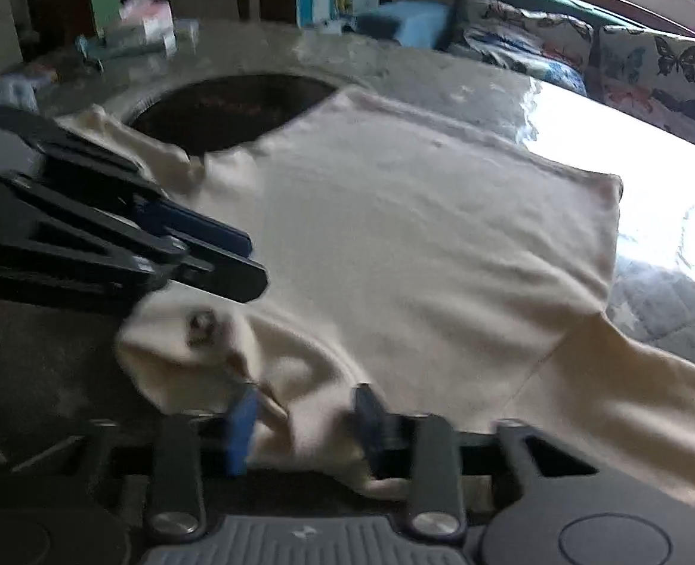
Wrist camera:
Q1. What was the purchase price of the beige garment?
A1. The photo cannot tell.

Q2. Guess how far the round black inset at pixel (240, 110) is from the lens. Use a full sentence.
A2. In camera coordinates, the round black inset at pixel (240, 110) has a depth of 42.4 cm.

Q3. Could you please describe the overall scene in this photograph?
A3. A pale beige garment is spread across a glossy, dark tabletop, with part of it bunched up near the camera. Black gripper parts extend into view from the left and along the bottom edge. In the background, there are patterned cushions and some assorted items at the far side of the table.

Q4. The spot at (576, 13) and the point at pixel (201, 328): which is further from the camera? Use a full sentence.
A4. Of the spot at (576, 13) and the point at pixel (201, 328), the one sitting further away is the spot at (576, 13).

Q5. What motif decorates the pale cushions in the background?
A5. The cushions are decorated with butterflies.

